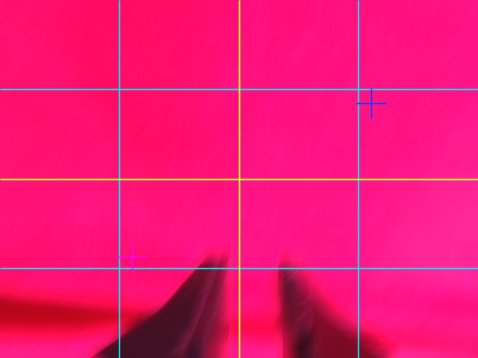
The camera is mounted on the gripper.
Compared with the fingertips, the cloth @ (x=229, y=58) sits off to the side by 7 millimetres left.
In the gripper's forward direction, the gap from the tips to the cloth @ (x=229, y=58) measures 58 millimetres.
